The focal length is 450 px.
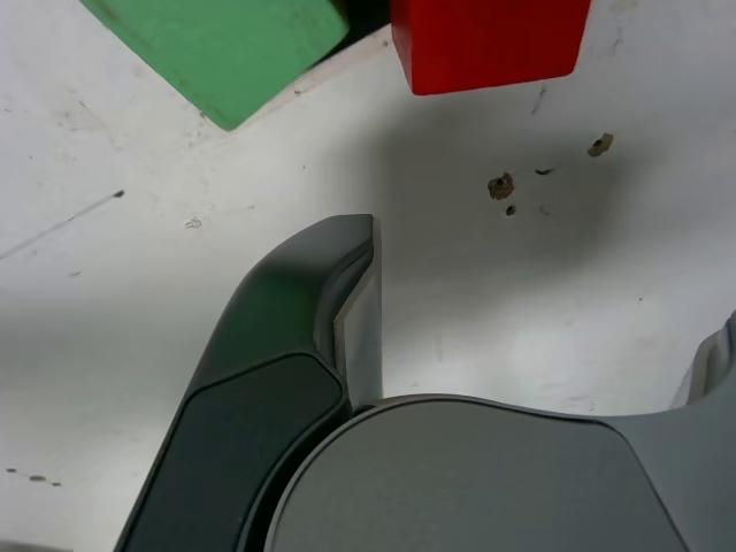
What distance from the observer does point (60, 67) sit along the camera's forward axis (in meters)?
0.13

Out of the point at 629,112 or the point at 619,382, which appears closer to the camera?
the point at 629,112

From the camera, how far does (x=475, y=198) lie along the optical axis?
0.18 metres

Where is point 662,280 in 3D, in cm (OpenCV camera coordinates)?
(15.9, 0.2, 23.6)

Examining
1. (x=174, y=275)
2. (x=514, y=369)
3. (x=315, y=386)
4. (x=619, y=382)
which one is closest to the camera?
(x=315, y=386)

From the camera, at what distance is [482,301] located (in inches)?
9.13

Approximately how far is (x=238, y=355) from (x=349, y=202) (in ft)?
0.36

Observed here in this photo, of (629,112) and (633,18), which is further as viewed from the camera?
(629,112)

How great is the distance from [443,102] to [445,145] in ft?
0.05

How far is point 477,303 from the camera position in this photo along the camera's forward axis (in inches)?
9.14

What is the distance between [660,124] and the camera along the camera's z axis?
6.57 inches

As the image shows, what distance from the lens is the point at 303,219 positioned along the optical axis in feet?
0.59

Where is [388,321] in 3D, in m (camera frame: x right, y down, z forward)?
(0.012, 0.023, 0.234)

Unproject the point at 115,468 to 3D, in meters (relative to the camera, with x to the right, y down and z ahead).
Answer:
(-0.182, 0.141, 0.326)

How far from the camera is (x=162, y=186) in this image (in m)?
0.16

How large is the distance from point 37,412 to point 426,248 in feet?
0.81

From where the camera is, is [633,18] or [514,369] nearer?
[633,18]

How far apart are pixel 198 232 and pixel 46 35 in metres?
0.08

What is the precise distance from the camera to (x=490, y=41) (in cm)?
10.0

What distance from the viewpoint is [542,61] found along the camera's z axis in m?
0.10

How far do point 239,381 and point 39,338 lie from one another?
19.6 cm

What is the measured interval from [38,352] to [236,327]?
197 millimetres

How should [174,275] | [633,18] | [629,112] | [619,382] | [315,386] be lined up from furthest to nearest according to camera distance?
[619,382] → [174,275] → [629,112] → [633,18] → [315,386]
